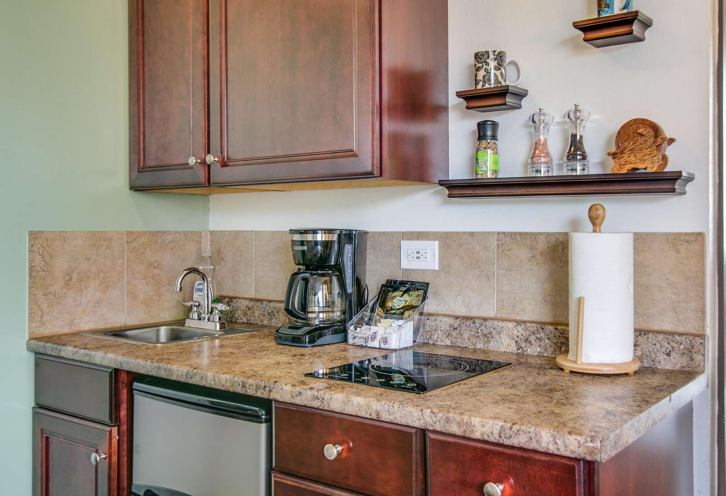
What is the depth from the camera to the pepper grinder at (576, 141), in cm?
163.1
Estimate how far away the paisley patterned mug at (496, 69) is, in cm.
174.1
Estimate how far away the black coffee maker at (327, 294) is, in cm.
194.5
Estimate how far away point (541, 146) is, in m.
1.689
